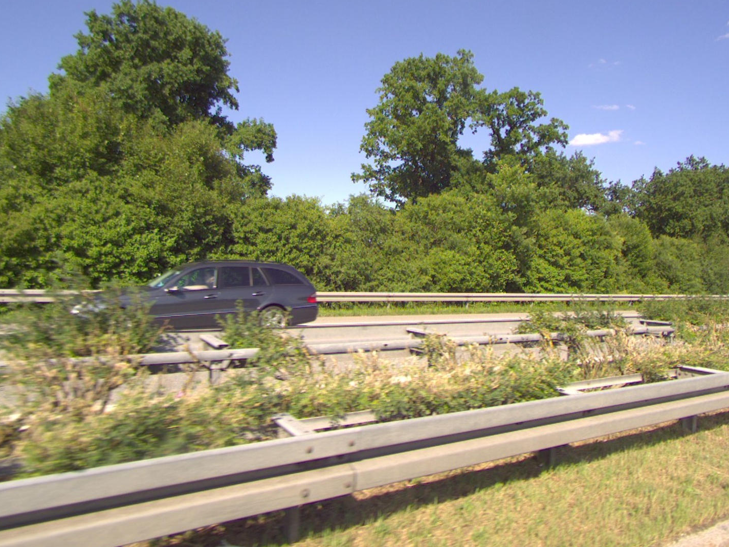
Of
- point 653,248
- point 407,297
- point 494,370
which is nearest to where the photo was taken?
point 494,370

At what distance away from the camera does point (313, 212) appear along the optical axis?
64.2ft

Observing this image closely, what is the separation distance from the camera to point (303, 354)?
3552 mm

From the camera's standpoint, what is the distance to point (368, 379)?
3011 mm

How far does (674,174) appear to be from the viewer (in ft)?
183

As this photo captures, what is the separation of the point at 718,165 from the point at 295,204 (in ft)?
193

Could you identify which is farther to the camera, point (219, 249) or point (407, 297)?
point (219, 249)

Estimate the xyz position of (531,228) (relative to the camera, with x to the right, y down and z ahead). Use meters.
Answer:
(8.67, -2.25, 26.57)

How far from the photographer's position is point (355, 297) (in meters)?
10.9

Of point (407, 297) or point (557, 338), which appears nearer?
point (557, 338)

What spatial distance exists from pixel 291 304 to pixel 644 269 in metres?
30.2

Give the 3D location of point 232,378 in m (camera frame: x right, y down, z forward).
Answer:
(-0.78, 0.60, 2.94)

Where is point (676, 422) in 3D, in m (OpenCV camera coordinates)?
(2.82, 1.30, 4.67)

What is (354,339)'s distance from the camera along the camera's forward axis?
14.7 feet

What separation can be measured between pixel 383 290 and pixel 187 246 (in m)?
8.33

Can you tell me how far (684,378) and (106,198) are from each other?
1576 cm

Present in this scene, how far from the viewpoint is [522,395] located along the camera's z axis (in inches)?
134

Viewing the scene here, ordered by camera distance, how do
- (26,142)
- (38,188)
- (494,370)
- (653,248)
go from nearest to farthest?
(494,370) → (38,188) → (26,142) → (653,248)

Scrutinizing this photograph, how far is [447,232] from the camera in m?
26.0

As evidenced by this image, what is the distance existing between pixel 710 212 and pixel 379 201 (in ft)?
149

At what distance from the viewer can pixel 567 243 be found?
2773 cm

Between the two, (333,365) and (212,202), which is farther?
(212,202)

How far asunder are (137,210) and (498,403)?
1526 centimetres
